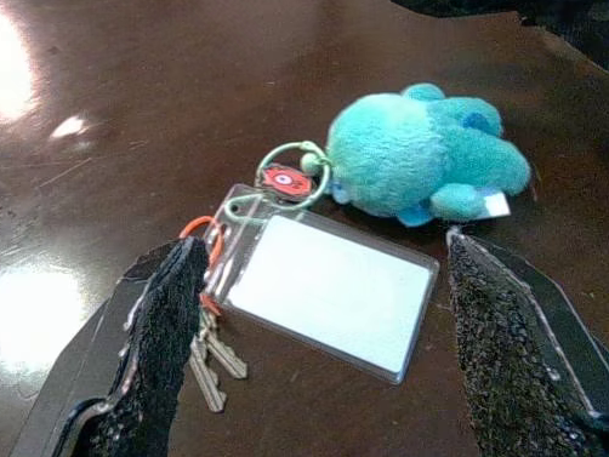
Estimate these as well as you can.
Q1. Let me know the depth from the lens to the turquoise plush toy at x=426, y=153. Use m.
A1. Approximately 0.222 m.

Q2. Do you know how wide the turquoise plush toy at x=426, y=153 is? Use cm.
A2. Approximately 8.7 cm.

